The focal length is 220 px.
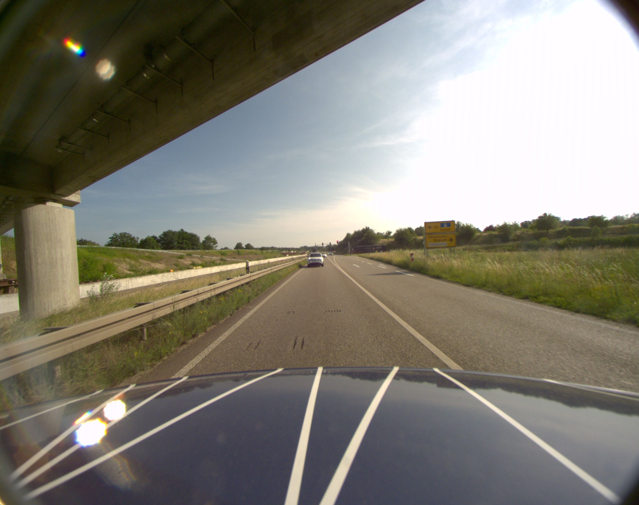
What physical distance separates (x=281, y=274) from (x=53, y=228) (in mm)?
10577

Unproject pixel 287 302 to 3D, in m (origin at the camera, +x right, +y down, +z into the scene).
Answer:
(-1.14, 1.62, 7.67)

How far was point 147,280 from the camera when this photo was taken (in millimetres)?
41152

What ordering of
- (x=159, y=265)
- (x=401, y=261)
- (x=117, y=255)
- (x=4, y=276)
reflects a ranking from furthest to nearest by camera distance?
1. (x=159, y=265)
2. (x=117, y=255)
3. (x=4, y=276)
4. (x=401, y=261)

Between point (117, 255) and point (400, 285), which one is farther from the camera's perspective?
point (117, 255)

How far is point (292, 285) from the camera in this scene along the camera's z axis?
1150 centimetres

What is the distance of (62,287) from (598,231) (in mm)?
130894

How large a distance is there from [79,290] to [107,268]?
4222 centimetres

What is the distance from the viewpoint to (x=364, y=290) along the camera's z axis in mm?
9135

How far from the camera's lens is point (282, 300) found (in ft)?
26.0

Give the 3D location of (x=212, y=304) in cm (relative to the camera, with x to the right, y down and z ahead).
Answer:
(-306, 140, 635)

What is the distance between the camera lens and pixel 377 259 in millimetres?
35151

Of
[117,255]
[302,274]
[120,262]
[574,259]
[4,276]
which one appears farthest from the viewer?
[117,255]

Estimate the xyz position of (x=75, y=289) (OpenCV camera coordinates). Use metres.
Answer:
(-12.02, 1.69, 11.00)

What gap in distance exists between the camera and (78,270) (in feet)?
37.1

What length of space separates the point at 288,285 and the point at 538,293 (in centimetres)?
959

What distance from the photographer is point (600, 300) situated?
5.39m

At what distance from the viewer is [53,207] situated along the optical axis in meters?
10.4

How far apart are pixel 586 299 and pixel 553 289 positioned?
2.57 feet

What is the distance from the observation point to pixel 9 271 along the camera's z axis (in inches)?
1143

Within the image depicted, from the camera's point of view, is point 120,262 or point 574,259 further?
point 120,262

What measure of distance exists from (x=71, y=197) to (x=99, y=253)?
55.7 m
